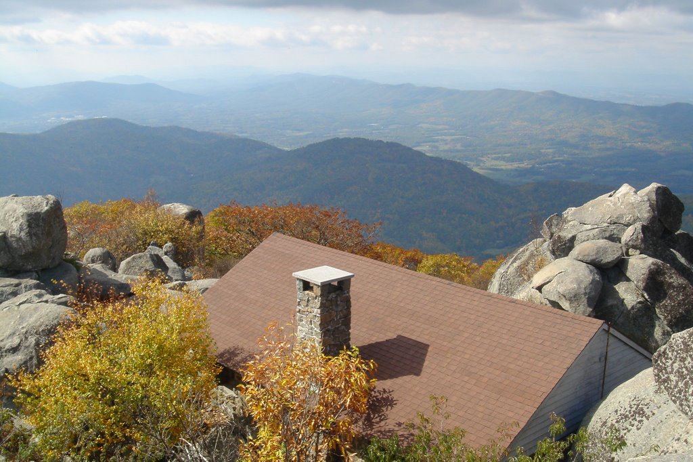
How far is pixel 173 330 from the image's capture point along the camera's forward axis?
48.1 ft

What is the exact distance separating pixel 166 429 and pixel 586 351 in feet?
32.3

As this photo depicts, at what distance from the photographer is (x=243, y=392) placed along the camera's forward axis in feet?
45.6

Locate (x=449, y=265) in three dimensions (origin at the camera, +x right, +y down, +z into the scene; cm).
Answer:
(858, 286, 4838)

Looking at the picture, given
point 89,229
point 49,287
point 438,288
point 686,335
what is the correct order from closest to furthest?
1. point 686,335
2. point 438,288
3. point 49,287
4. point 89,229

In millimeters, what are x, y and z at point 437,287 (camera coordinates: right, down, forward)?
(2585, 1605, 16422)

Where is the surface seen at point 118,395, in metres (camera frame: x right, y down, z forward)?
(-5.15, 3.73, 13.09)

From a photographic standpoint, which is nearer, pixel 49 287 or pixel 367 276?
pixel 367 276

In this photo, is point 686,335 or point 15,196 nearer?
point 686,335

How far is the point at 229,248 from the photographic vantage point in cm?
4003

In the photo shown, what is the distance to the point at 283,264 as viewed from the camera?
65.5ft

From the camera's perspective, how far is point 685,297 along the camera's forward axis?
63.7ft

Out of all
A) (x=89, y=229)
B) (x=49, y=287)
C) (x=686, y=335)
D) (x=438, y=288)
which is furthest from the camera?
(x=89, y=229)

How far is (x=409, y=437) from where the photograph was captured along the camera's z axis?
12.5 m

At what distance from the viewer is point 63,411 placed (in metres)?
12.8

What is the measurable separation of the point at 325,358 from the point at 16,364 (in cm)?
1022

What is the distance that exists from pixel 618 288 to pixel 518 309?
296 inches

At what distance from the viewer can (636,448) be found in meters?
11.9

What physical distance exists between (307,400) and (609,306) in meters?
13.1

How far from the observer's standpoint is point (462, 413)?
12773 mm

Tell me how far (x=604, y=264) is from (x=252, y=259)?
12.6 metres

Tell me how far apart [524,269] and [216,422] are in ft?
53.4
